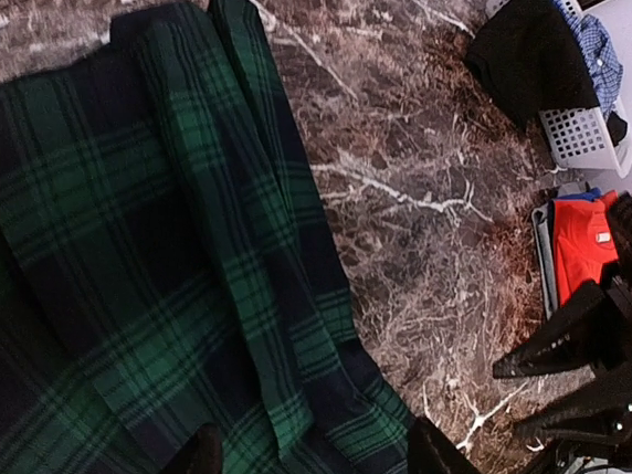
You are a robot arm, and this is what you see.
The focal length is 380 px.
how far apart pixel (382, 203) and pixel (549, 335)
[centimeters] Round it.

16

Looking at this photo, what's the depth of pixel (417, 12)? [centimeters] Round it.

37

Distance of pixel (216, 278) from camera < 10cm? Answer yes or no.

No

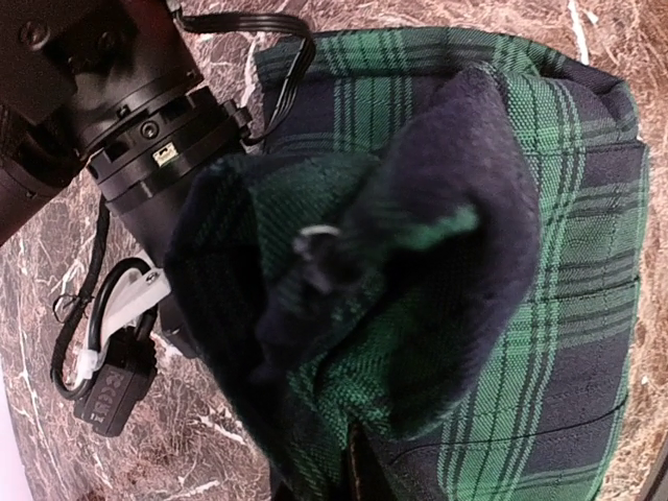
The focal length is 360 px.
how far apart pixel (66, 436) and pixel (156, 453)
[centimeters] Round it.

16

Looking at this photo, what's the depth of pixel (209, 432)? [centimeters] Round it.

23

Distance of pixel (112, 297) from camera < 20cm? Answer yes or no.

Yes

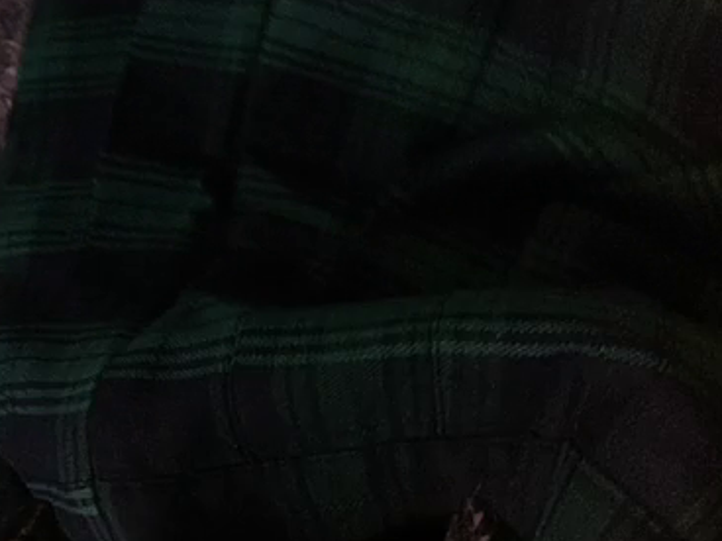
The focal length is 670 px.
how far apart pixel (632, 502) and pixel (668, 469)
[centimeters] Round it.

1

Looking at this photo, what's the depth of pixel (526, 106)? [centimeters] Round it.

21

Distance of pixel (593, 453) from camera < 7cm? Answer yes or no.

No

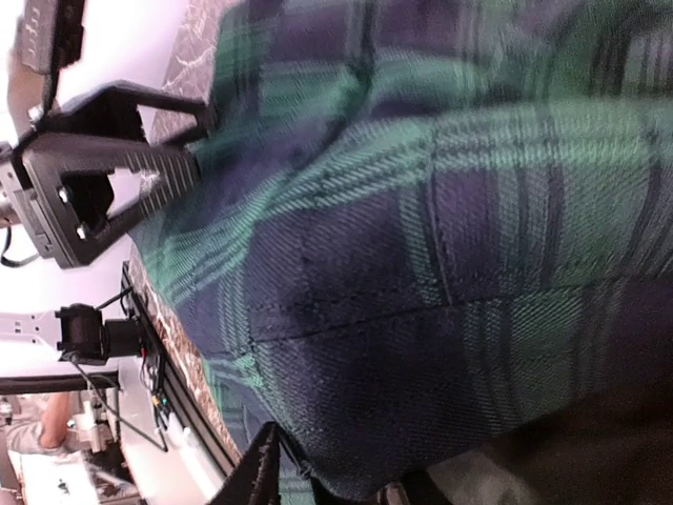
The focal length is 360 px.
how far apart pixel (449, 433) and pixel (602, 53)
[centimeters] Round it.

14

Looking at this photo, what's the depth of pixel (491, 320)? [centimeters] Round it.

8

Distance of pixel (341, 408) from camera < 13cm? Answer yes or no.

Yes

